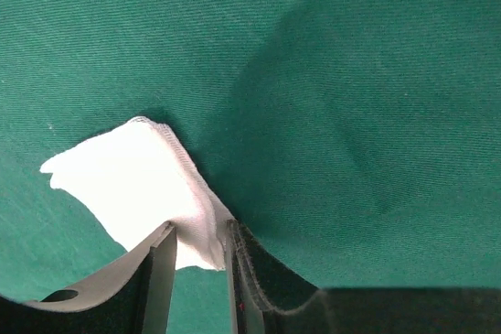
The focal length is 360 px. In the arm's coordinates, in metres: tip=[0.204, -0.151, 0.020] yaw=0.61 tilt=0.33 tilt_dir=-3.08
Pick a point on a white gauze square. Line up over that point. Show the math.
White gauze square: pixel (128, 179)
Spot straight below the gripper: (200, 228)
Error right in the picture ≈ -0.027 m
Error up in the picture ≈ 0.023 m
Picture right, in the arm's axes = (cos(yaw), sin(yaw)) = (cos(0.61), sin(0.61)) = (0.820, 0.573)
Picture up, in the arm's axes = (-sin(yaw), cos(yaw)) = (-0.573, 0.820)
Move = error right × picture right + error up × picture up = -0.027 × (0.820, 0.573) + 0.023 × (-0.573, 0.820) = (-0.035, 0.003) m
Target = tip + move = (0.204, -0.151) + (-0.035, 0.003) = (0.169, -0.148) m
Distance to move = √((-0.035)² + 0.003²) = 0.035 m
Lined up before moving (within 0.02 m)? 0.035 ≥ 0.02, so no
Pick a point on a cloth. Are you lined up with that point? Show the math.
Cloth: pixel (334, 70)
Spot straight below the gripper: (200, 228)
Error right in the picture ≈ 0.040 m
Error up in the picture ≈ 0.072 m
Picture right, in the arm's axes = (cos(yaw), sin(yaw)) = (cos(0.61), sin(0.61)) = (0.820, 0.573)
Picture up, in the arm's axes = (-sin(yaw), cos(yaw)) = (-0.573, 0.820)
Move = error right × picture right + error up × picture up = 0.040 × (0.820, 0.573) + 0.072 × (-0.573, 0.820) = (-0.008, 0.082) m
Target = tip + move = (0.204, -0.151) + (-0.008, 0.082) = (0.196, -0.069) m
Distance to move = √((-0.008)² + 0.082²) = 0.082 m
Lined up (within 0.02 m)? 0.082 ≥ 0.02, so no
